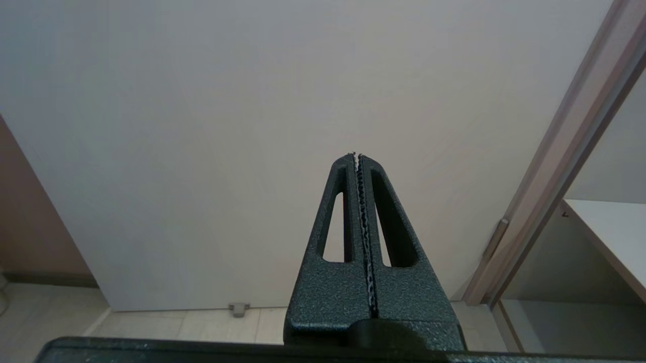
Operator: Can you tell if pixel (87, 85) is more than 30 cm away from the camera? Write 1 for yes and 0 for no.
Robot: 1
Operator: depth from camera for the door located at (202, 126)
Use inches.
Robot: Roughly 20.6 in.
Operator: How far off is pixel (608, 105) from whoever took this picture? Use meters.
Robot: Somewhere near 0.491 m.
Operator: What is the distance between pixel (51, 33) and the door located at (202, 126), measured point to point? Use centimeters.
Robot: Estimated: 22.2 cm.
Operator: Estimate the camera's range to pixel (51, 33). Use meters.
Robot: About 0.435 m from the camera.
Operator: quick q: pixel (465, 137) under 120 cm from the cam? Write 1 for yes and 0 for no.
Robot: 1
